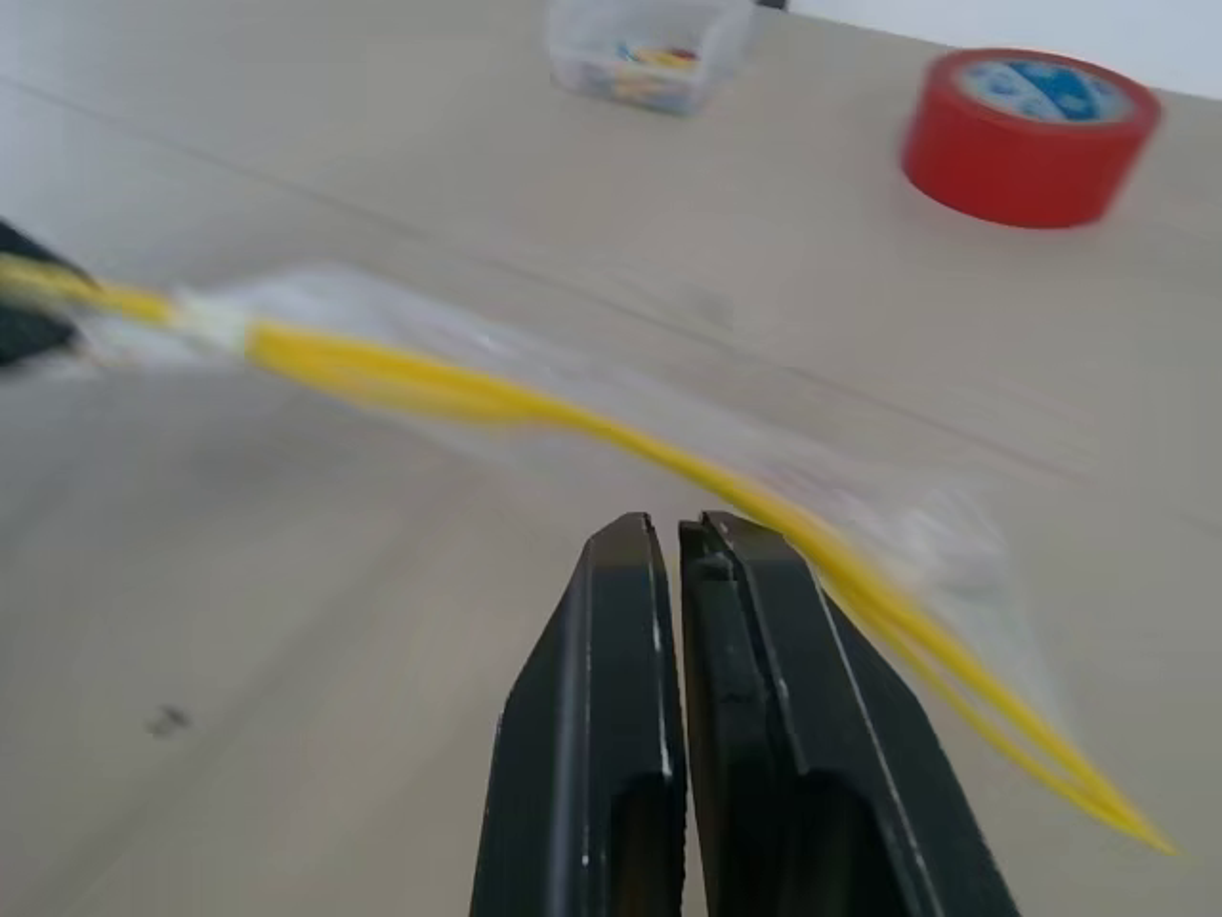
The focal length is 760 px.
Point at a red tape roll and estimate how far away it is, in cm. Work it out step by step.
Pixel: (1028, 134)
Edges: (919, 103), (1130, 173)
Apparent span = sqrt((1130 - 919)^2 + (173 - 103)^2) = 222 px
Physical span ≈ 10.8 cm
Depth = focal length * physical span / apparent span = 760 * 10.8 / 222 = 37.0 cm
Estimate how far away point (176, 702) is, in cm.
18.6
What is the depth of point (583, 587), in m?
0.074
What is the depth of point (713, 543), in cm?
8.1
